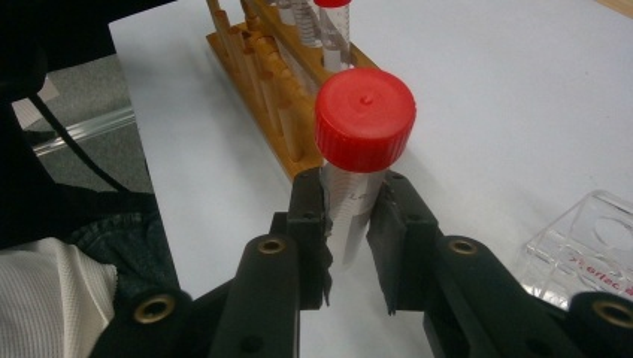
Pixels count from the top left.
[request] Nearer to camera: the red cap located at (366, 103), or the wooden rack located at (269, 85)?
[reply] the red cap
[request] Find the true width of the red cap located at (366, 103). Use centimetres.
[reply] 1.6 cm
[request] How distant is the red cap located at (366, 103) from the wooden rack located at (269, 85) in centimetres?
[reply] 17.5 cm
